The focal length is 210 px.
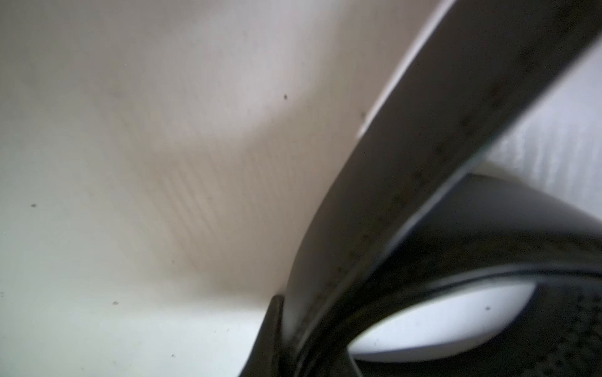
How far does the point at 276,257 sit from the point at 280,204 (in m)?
0.023

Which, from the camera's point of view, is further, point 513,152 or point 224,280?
point 224,280

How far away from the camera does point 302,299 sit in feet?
0.232

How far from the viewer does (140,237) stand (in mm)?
80

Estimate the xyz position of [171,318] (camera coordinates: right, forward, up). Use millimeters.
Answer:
(-63, 102, -60)

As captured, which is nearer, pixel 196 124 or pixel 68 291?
pixel 196 124

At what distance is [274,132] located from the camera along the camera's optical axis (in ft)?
0.201

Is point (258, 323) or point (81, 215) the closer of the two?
point (81, 215)

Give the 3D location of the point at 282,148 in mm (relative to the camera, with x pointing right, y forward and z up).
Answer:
(-5, 63, 11)

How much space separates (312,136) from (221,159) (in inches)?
1.14

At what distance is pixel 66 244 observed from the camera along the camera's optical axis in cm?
8.3

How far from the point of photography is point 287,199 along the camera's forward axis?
0.072 metres

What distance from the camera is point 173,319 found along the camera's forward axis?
0.103 m

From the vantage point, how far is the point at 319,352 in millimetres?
63

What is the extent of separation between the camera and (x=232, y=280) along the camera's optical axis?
0.090 m

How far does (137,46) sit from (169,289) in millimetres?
87
